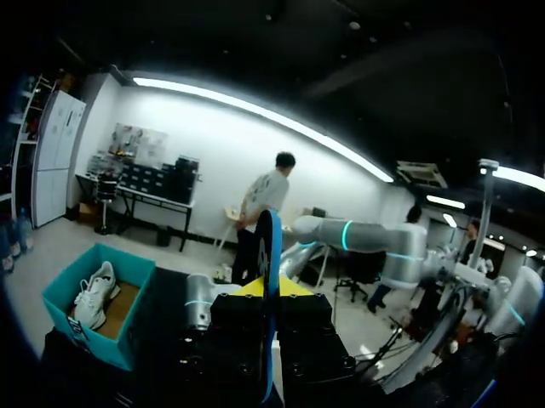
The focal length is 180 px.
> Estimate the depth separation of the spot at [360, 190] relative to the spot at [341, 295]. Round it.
1.4 metres
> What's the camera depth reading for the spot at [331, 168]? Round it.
3.6 metres
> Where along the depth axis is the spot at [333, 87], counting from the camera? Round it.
2.0 metres
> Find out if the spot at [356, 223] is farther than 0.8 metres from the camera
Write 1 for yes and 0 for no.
0
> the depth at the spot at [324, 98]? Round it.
2.8 metres
